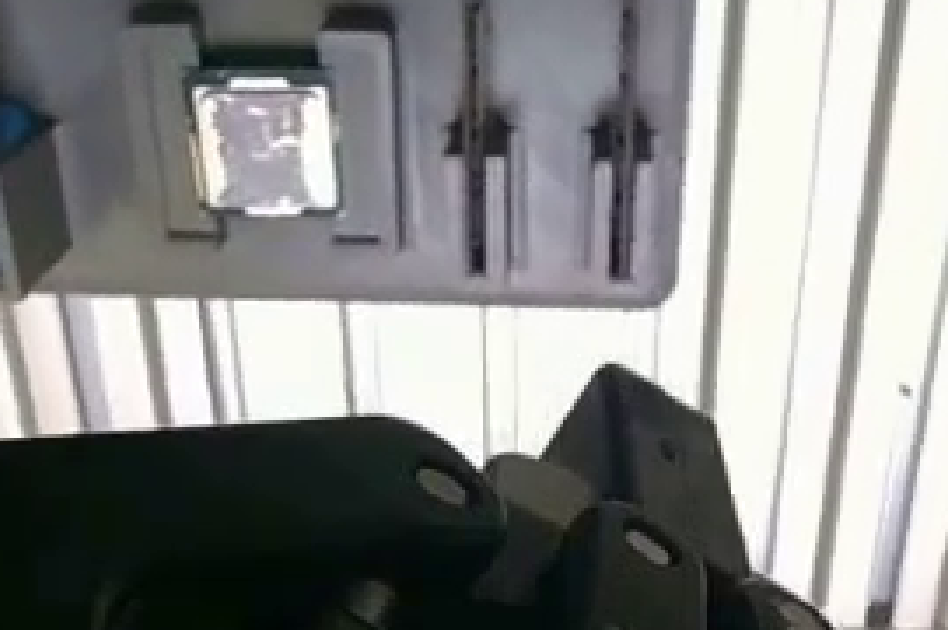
- For my lab report, what is the width of the small square silver processor chip? In cm, please. Digits only.
= 3.5
- What depth would a depth sensor at the camera report for the small square silver processor chip? In cm, please. Digits only.
= 33.6
